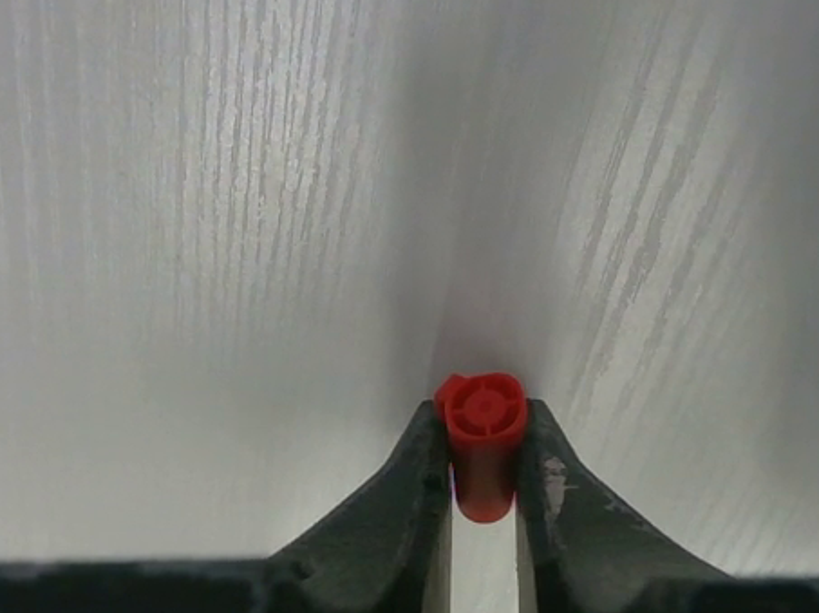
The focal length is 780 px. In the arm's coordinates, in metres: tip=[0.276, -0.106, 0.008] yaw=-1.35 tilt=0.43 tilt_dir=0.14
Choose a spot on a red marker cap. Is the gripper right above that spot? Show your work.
Red marker cap: at (481, 400)
Going straight down, the gripper lands at: (486, 408)
Error right in the image ≈ -0.001 m
Error up in the image ≈ 0.013 m
Image right, in the arm's axes = (cos(yaw), sin(yaw)) = (cos(-1.35), sin(-1.35)) = (0.219, -0.976)
Image up, in the arm's axes = (-sin(yaw), cos(yaw)) = (0.976, 0.219)
Move = error right × image right + error up × image up = -0.001 × (0.219, -0.976) + 0.013 × (0.976, 0.219) = (0.012, 0.004) m
New position = tip + move = (0.276, -0.106) + (0.012, 0.004) = (0.288, -0.102) m
Length of the move = √(0.012² + 0.004²) = 0.013 m
Lined up (within 0.02 m)? 0.013 < 0.02, so yes
